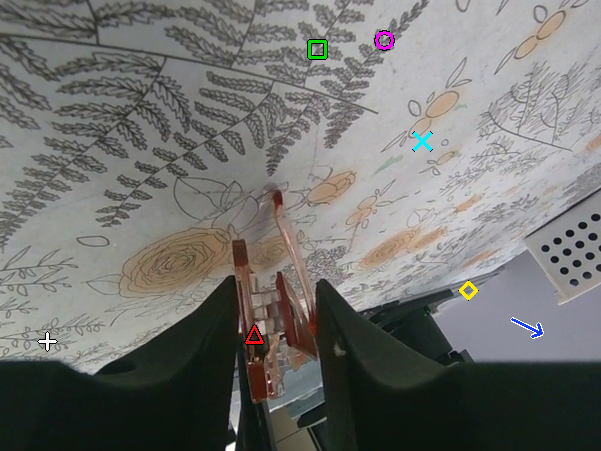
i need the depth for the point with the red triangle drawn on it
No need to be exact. Approx. 13 centimeters
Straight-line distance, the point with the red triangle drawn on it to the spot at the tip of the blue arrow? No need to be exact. Approx. 72 centimeters
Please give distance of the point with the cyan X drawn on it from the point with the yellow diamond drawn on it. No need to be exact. Approx. 65 centimeters
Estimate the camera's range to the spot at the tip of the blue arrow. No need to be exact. Approx. 71 centimeters
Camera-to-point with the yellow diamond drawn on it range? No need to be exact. Approx. 73 centimeters
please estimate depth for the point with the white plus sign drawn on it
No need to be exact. Approx. 14 centimeters
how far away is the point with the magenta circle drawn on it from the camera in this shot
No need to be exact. Approx. 10 centimeters
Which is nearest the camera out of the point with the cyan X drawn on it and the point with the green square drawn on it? The point with the green square drawn on it
